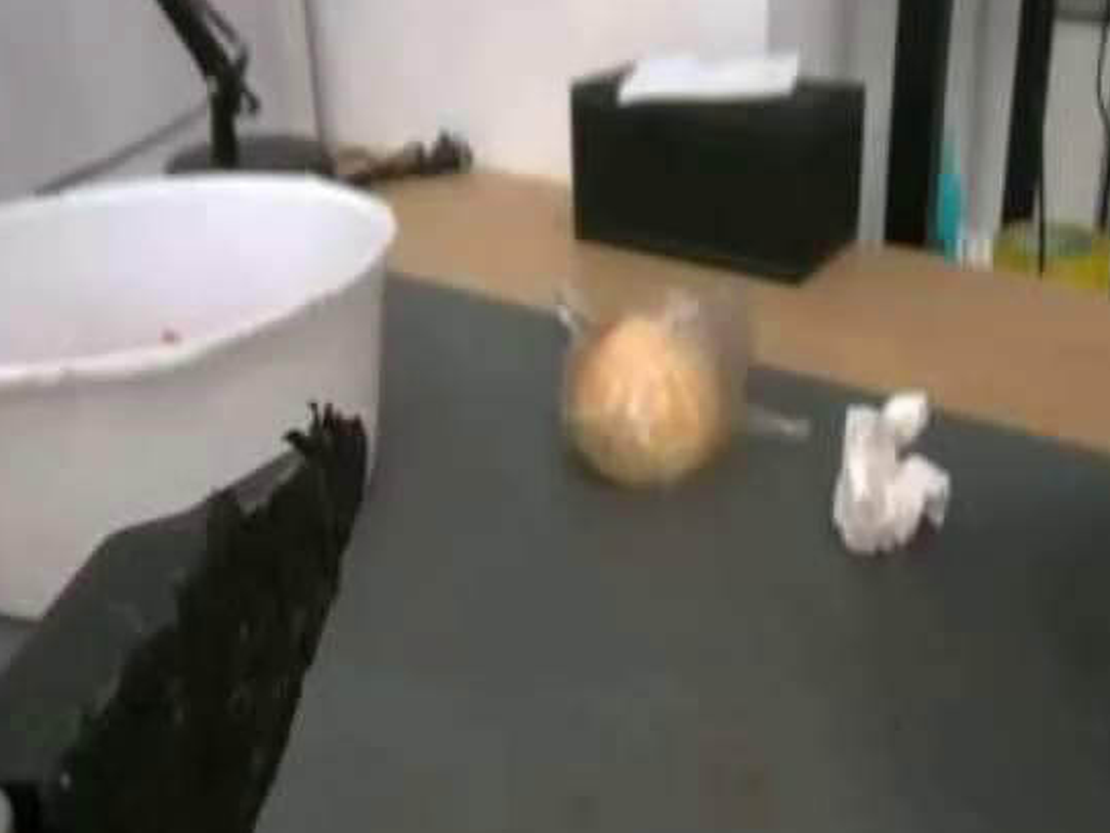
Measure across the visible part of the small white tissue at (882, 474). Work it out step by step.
Actual size ~ 4.7 cm
Opposite edges: (835, 487), (931, 462)
Apparent size = sqrt((931 - 835)**2 + (487 - 462)**2) = 99 px
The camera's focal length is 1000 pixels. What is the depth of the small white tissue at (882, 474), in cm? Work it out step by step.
Depth = focal length * actual size / apparent size = 1000 * 4.7 / 99 = 47.5 cm
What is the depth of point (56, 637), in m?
0.083
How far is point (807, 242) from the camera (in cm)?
74.5
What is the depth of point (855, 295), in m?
0.724
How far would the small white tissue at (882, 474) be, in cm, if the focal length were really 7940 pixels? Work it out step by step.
Depth = focal length * actual size / apparent size = 7940 * 4.7 / 99 = 376.9 cm
